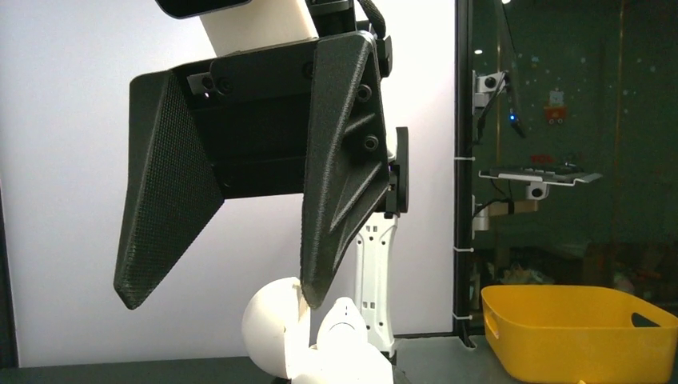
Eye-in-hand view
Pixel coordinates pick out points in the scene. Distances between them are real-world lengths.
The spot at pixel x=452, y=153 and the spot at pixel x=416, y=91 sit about 160 mm from each other.
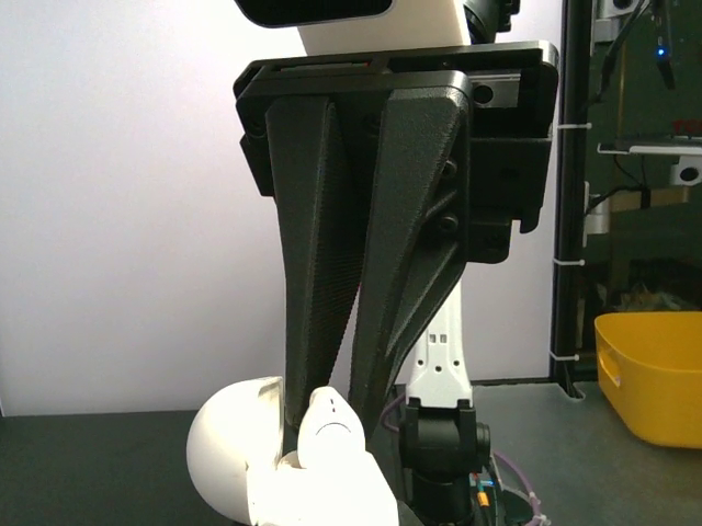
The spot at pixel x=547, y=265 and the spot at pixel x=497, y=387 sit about 218 mm from each other.
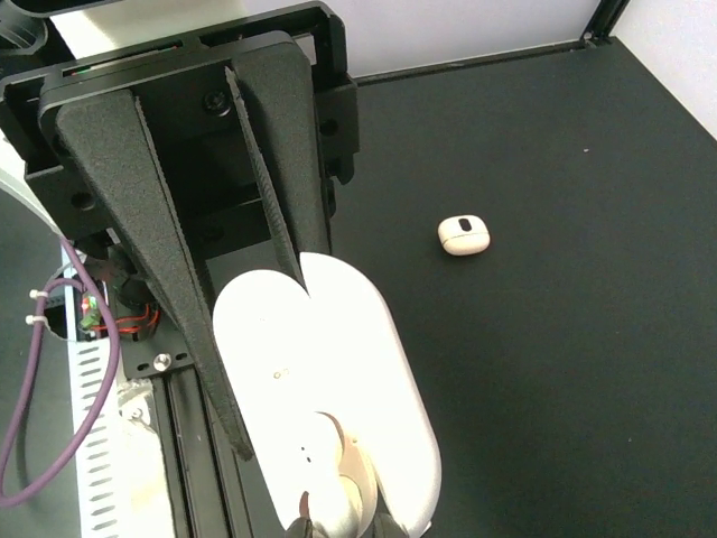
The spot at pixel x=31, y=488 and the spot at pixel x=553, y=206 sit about 589 mm from each other.
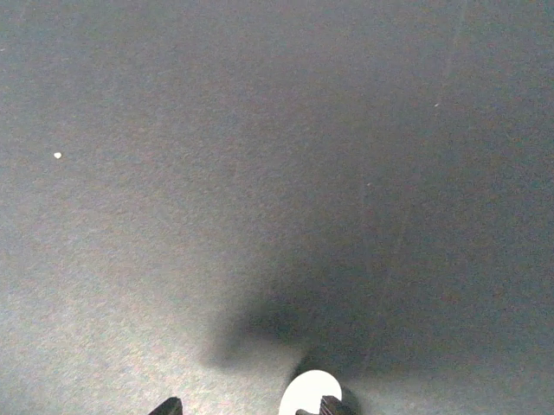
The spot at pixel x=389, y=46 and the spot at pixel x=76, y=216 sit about 121 mm from each other.
